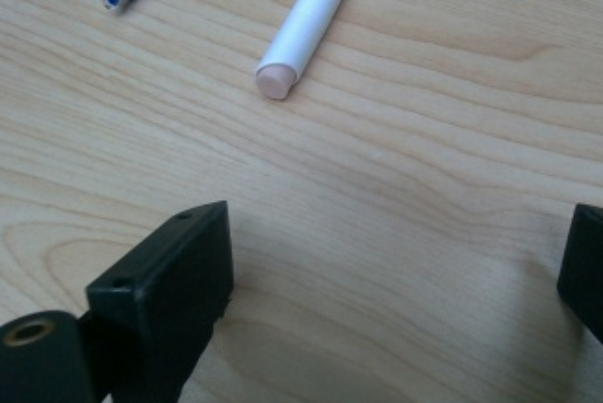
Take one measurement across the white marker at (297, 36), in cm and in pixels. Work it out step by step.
Actual size ~ 1.3 cm
Endpoints: (280, 26), (315, 46)
Apparent size = sqrt((315 - 280)**2 + (46 - 26)**2) = 40 px
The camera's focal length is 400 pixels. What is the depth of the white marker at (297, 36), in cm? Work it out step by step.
Depth = focal length * actual size / apparent size = 400 * 1.3 / 40 = 13.0 cm
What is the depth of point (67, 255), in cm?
10.5
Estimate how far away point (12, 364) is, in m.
0.051
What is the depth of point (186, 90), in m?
0.131
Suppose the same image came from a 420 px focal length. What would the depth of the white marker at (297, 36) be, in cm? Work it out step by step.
Depth = focal length * actual size / apparent size = 420 * 1.3 / 40 = 13.7 cm
